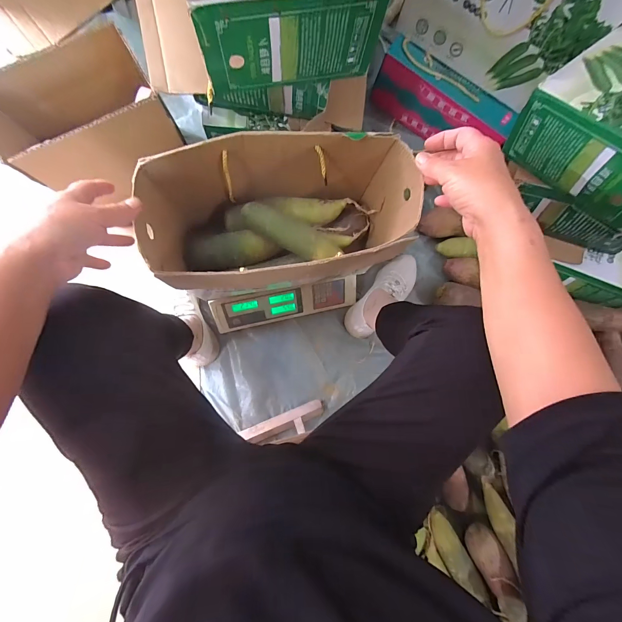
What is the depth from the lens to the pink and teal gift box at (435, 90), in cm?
73.4
